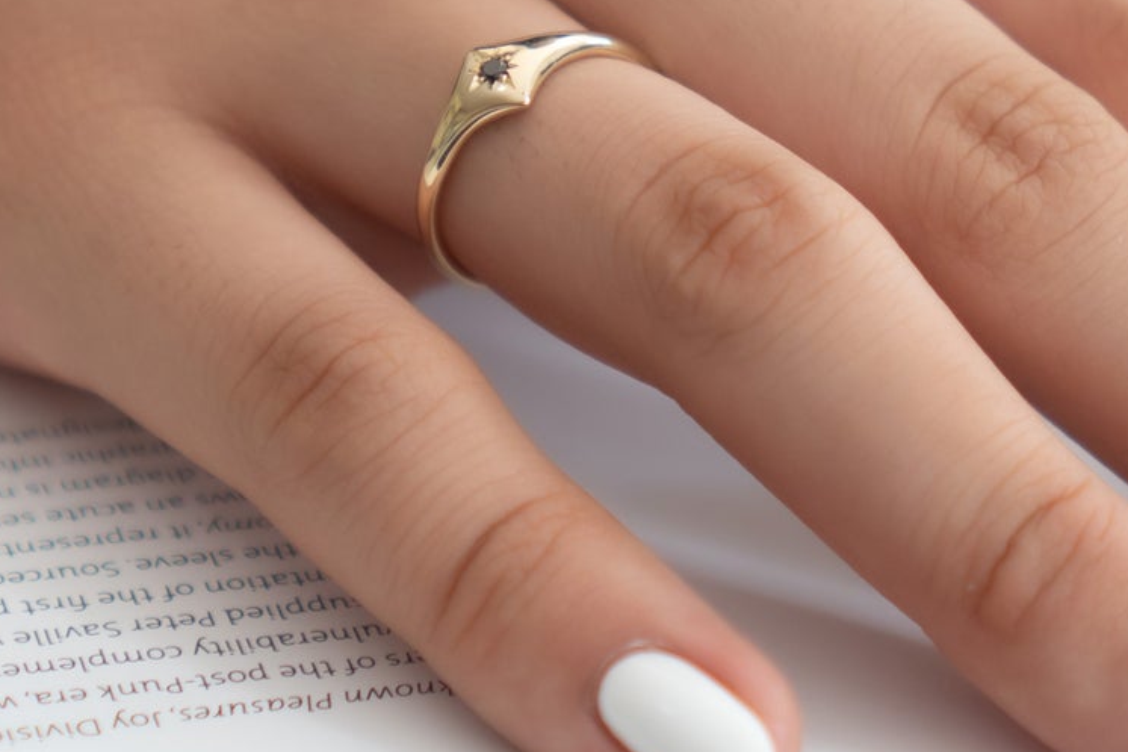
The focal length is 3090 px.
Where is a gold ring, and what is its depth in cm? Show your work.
Pixel: (498, 99)
Endpoints: (419, 235), (560, 35)
Apparent span = √((560 - 419)² + (235 - 35)²) = 245 px
Real span ≈ 1.7 cm
Distance = focal length × real span / apparent span = 3090 × 1.7 / 245 = 21.4 cm
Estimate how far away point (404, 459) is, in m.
0.201
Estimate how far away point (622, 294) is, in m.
0.210
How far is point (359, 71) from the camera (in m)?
0.219
